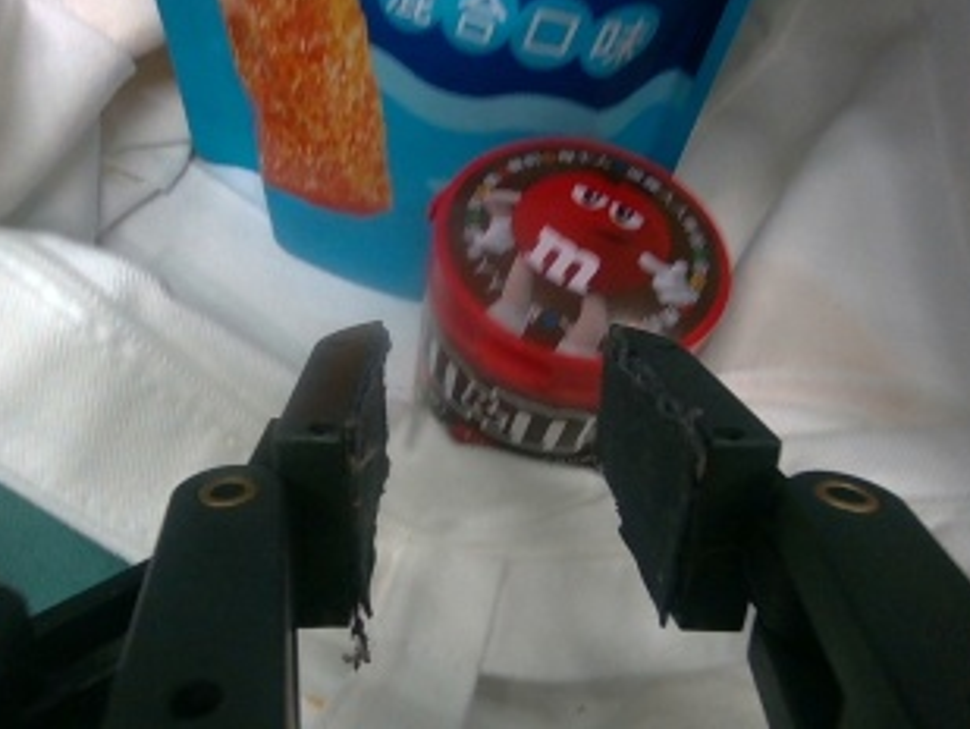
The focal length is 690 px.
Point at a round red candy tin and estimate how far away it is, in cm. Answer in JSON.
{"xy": [576, 243], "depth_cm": 14.2}
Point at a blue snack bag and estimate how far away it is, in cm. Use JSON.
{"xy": [359, 76], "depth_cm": 16.6}
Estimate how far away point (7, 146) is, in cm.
18.3
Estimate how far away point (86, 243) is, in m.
0.21
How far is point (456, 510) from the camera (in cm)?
16.6
